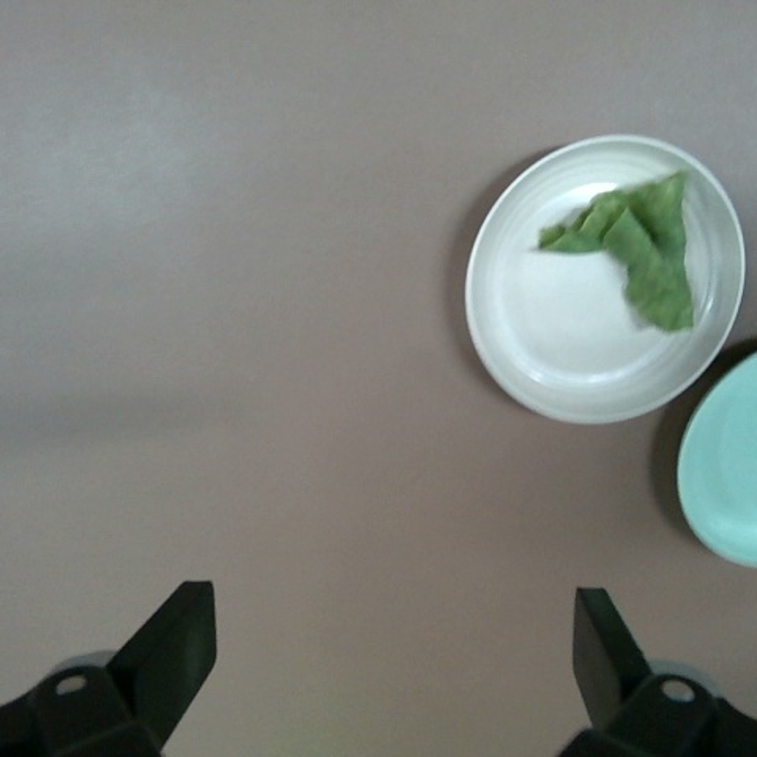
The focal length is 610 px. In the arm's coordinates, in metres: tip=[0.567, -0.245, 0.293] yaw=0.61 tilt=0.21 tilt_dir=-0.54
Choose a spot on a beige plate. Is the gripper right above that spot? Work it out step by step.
Beige plate: pixel (555, 324)
Where the gripper would land: (384, 359)
Error right in the image ≈ 0.126 m
Error up in the image ≈ 0.024 m
Image right, in the arm's axes = (cos(yaw), sin(yaw)) = (cos(0.61), sin(0.61)) = (0.820, 0.573)
Image up, in the arm's axes = (-sin(yaw), cos(yaw)) = (-0.573, 0.820)
Move = error right · image right + error up · image up = 0.126 · (0.820, 0.573) + 0.024 · (-0.573, 0.820) = (0.090, 0.092) m
Target = tip + move = (0.567, -0.245) + (0.090, 0.092) = (0.657, -0.153) m
Length of the move = √(0.090² + 0.092²) = 0.129 m
Lined up (within 0.02 m)? 0.129 ≥ 0.02, so no
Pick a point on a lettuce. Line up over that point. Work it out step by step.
Lettuce: pixel (642, 245)
Where the gripper would land: (384, 359)
Error right in the image ≈ 0.176 m
Error up in the image ≈ 0.081 m
Image right, in the arm's axes = (cos(yaw), sin(yaw)) = (cos(0.61), sin(0.61)) = (0.820, 0.573)
Image up, in the arm's axes = (-sin(yaw), cos(yaw)) = (-0.573, 0.820)
Move = error right · image right + error up · image up = 0.176 · (0.820, 0.573) + 0.081 · (-0.573, 0.820) = (0.098, 0.167) m
Target = tip + move = (0.567, -0.245) + (0.098, 0.167) = (0.665, -0.078) m
Length of the move = √(0.098² + 0.167²) = 0.194 m
Lined up before the move (within 0.02 m)? 0.194 ≥ 0.02, so no
